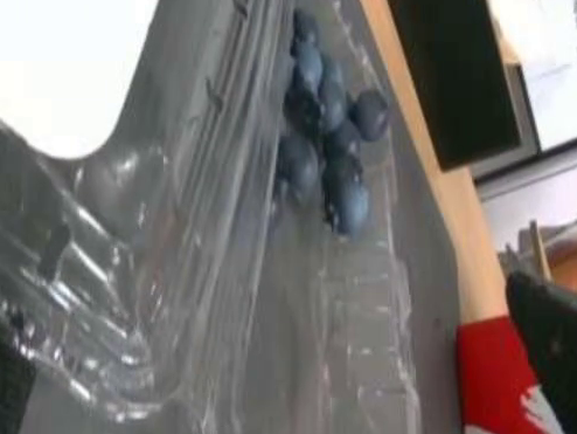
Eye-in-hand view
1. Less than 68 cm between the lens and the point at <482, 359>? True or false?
True.
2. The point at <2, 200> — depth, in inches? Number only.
4.6
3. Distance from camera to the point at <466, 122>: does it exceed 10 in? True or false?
True.
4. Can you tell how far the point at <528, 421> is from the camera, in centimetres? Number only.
41.9
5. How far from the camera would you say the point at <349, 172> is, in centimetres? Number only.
24.8
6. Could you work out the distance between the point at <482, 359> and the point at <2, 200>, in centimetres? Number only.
41.6
